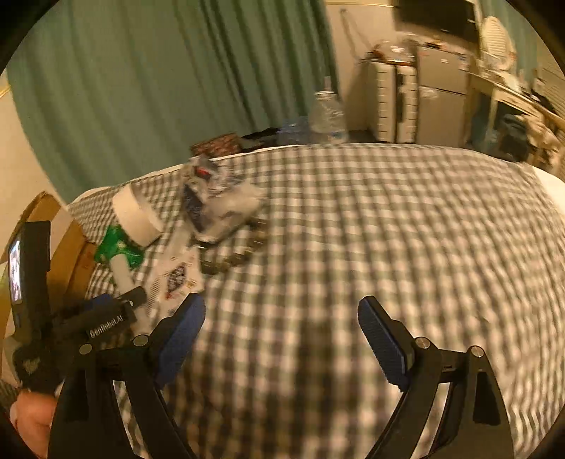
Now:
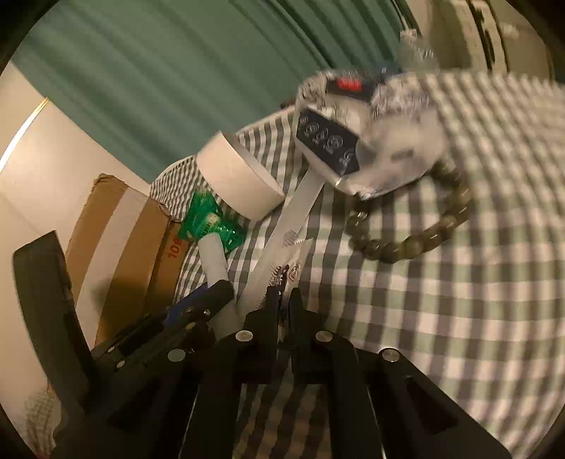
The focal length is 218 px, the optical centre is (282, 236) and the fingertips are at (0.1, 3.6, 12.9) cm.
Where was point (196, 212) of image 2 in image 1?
[109, 240]
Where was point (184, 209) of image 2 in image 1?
[96, 233]
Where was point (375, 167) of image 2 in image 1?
[211, 224]
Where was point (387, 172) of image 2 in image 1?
[218, 226]
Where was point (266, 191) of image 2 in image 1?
[152, 229]
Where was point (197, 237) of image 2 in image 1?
[110, 257]
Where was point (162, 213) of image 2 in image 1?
[81, 234]
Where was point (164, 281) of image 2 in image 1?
[78, 285]
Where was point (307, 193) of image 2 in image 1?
[184, 232]
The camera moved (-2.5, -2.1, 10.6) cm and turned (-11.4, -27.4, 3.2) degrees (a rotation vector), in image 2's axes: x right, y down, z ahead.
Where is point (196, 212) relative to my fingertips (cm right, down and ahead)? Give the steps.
In image 1: (109, 240)
Lens distortion: too large to triangulate
Estimated depth: about 22.3 cm
Right of the camera: about -9.3 cm
Down from the camera: about -2.6 cm
Offset = (right, down, depth) - fingertips = (-9.3, -2.6, 22.3) - (0.1, 3.6, 12.9) = (-9.4, -6.2, 9.4) cm
Between the fingers? no
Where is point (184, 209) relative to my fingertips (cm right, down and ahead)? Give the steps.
In image 1: (96, 233)
Lens distortion: too large to triangulate
Estimated depth: about 31.9 cm
Right of the camera: about -15.4 cm
Down from the camera: about -4.2 cm
Offset = (right, down, depth) - fingertips = (-15.4, -4.2, 31.9) - (0.1, 3.6, 12.9) = (-15.5, -7.8, 19.0) cm
Between the fingers? no
